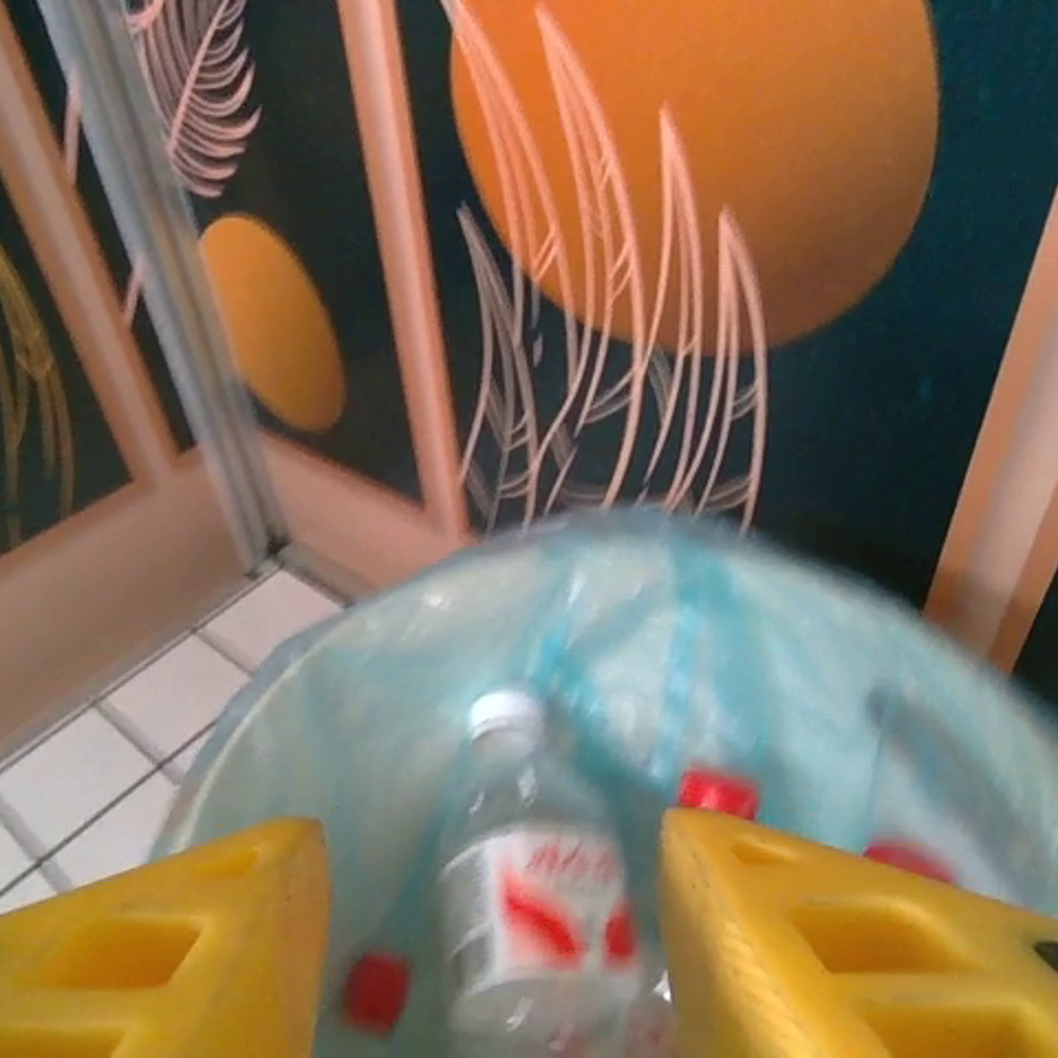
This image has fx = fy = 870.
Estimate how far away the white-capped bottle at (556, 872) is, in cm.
30.9
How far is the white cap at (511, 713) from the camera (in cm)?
36.9
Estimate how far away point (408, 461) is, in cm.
64.9
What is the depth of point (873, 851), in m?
0.319
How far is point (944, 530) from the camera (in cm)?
38.0
